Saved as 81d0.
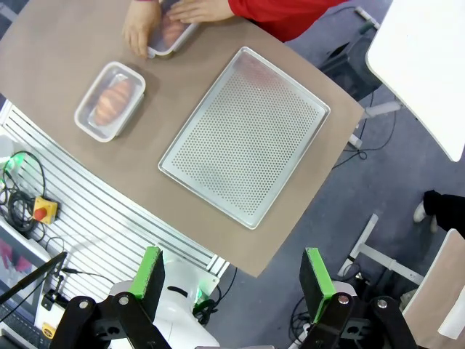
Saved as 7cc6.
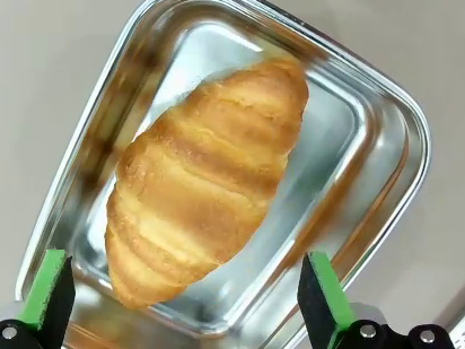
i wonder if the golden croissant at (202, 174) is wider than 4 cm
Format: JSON {"result": true}
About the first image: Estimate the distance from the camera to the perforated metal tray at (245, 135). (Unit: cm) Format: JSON {"result_cm": 68.6}
